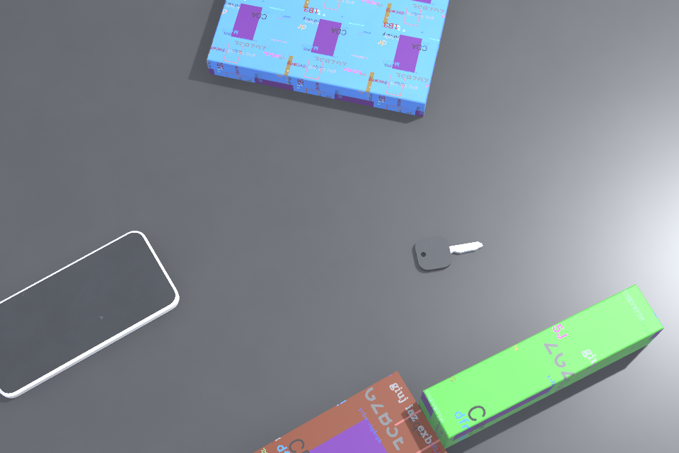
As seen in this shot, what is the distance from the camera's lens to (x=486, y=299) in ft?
2.64

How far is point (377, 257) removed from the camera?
2.684ft

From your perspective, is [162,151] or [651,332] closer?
[651,332]

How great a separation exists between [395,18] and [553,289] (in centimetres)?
25.8

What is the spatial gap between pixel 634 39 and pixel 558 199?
0.548 feet

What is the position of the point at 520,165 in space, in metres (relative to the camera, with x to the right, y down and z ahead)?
(0.145, -0.049, 0.848)

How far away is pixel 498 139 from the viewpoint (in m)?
0.86

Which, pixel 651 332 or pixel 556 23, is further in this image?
pixel 556 23

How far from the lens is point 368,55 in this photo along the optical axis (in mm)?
860

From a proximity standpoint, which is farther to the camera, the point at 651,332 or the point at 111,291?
the point at 111,291

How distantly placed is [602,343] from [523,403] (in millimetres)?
70

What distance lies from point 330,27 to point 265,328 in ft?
0.84

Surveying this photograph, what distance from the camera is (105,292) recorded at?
2.620 feet

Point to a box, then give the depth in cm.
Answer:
(539,366), 74.1 cm

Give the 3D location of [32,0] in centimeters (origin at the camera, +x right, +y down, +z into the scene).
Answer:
(-26.5, -19.5, 90.9)

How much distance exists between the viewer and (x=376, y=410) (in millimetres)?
753

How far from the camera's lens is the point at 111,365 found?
78.5 centimetres

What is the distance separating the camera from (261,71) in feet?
2.81

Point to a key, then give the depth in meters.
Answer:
(439, 252), 0.815 meters
